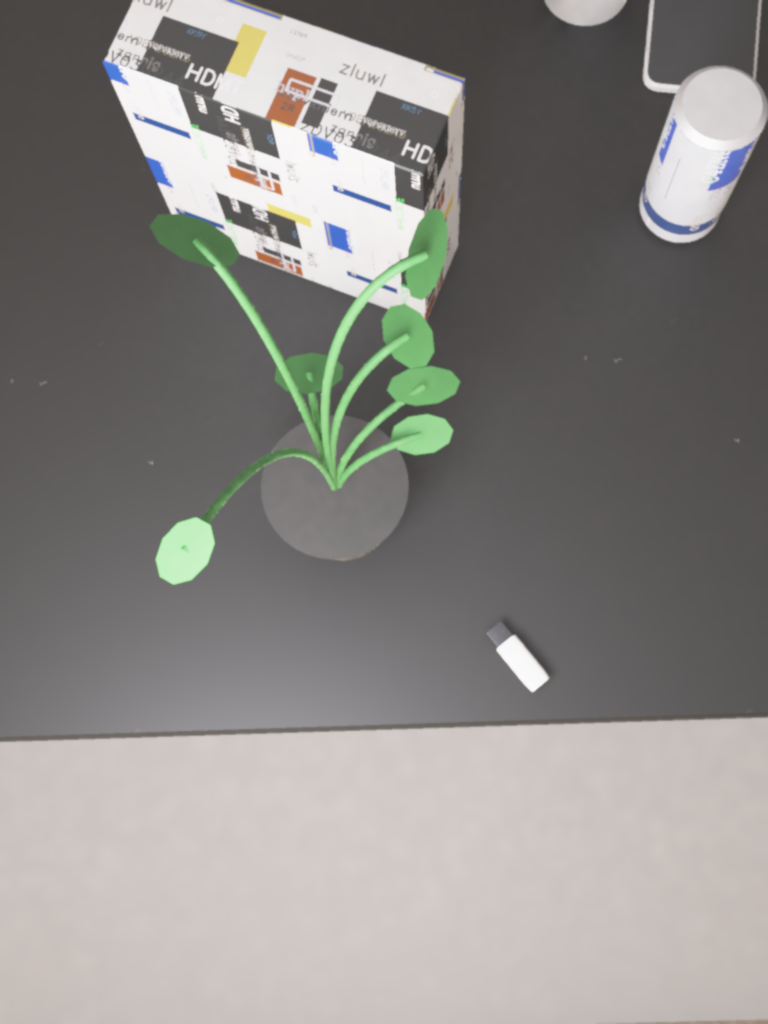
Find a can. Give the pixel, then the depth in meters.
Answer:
[702,152], 0.743 meters

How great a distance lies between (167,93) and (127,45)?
0.03 m

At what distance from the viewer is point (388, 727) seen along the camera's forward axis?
0.81 meters

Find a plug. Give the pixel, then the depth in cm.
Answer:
(517, 656), 80.1 cm

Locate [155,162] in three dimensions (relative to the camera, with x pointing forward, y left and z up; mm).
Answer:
(777, 136, 208)

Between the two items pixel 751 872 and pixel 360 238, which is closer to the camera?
pixel 360 238

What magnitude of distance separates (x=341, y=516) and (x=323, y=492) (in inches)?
0.70

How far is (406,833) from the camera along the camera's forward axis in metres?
1.63

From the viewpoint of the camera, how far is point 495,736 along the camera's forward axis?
165.4cm

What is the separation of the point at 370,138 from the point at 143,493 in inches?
11.59

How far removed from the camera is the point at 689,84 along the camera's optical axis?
2.433 feet

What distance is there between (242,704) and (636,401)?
31.7 cm

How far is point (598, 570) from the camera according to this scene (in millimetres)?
820

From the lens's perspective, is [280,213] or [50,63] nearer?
[280,213]

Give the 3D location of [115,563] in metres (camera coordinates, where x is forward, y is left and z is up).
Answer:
(0.833, 0.171, -0.033)

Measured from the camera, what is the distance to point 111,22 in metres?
0.91

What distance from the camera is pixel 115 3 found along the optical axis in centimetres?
91.7

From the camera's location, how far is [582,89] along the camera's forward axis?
0.89m
